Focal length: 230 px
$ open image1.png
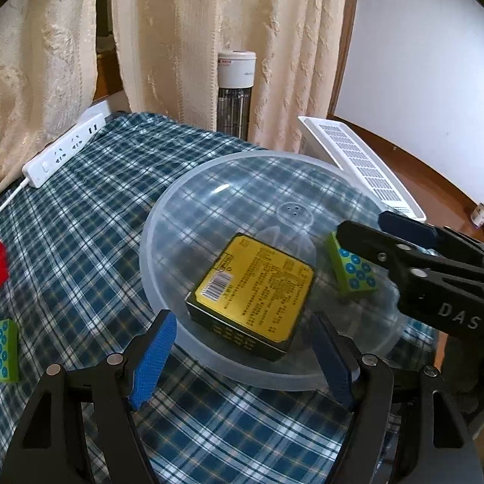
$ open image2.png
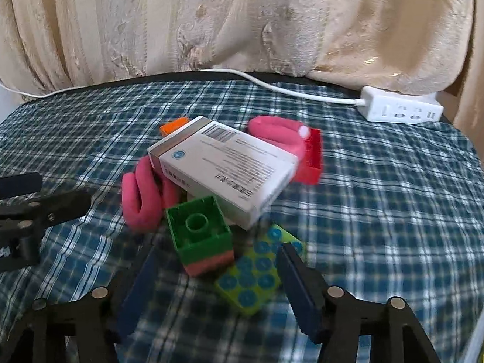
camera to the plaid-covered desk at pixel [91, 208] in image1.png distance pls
22.1 cm or so.
